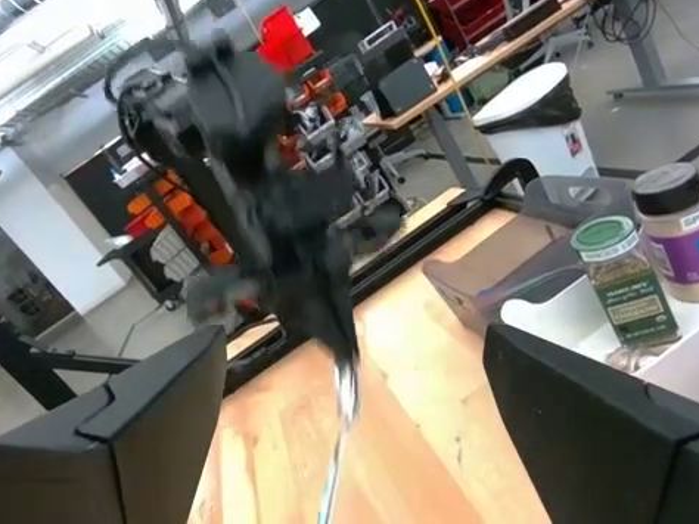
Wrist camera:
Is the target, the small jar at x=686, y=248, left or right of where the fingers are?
Right.
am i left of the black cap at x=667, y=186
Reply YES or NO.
YES.
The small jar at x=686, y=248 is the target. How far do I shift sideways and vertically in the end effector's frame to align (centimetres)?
Right by 29.0cm and down by 6.6cm.
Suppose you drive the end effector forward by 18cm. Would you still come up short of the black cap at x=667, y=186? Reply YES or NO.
YES.
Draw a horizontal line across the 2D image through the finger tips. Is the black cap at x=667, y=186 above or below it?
Above.
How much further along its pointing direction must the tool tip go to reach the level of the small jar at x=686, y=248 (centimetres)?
About 25.9cm.
